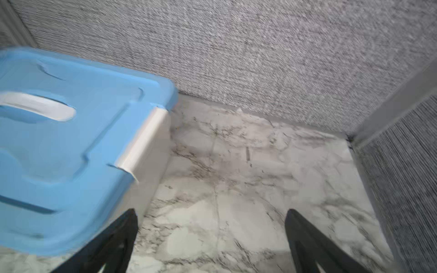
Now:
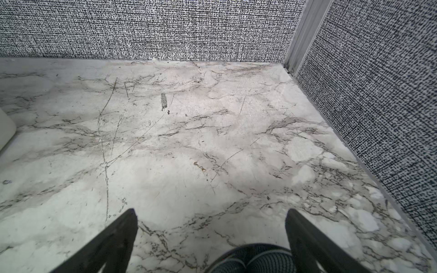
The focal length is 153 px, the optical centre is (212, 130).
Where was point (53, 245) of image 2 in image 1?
[196, 234]
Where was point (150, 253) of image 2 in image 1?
[241, 260]
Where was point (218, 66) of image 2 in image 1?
[289, 130]
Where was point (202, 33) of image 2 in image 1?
[282, 99]
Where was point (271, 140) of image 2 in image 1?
[323, 214]
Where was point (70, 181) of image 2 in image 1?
[199, 198]
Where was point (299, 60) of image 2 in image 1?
[365, 139]
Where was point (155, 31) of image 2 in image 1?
[247, 91]
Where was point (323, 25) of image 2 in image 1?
[397, 123]
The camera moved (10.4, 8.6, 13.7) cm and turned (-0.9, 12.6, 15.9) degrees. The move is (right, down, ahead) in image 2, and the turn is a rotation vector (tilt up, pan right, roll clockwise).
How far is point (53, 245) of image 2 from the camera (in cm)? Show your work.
Match in image 1: (196, 234)
Lens distortion: small, but non-square pixels can throw off triangulation
Depth ≈ 13.9 cm
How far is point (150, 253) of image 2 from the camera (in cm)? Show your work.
Match in image 1: (241, 260)
Lens distortion: small, but non-square pixels can throw off triangulation
Depth ≈ 14.1 cm
